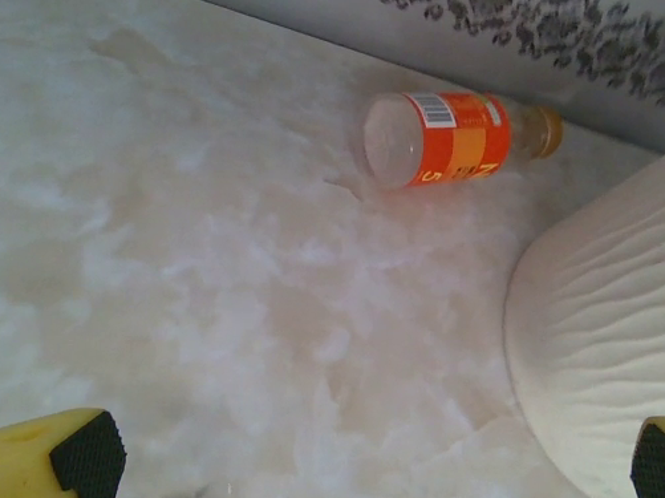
### To land on the orange-labelled bottle @ [454, 141], should the bin @ [647, 326] move up or down on screen? Return JSON.
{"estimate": "up"}

### Is it true that advancing the gripper 12 centimetres would make its fingertips undershoot the orange-labelled bottle @ [454, 141]? Return JSON.
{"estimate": true}

### Right or left — which way should the gripper go to back away from the bin @ [647, 326]? Return JSON.
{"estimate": "left"}

### Tell me whether the bin @ [647, 326] is left or right of the orange-labelled bottle @ [454, 141] in the image. Return JSON.
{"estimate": "right"}

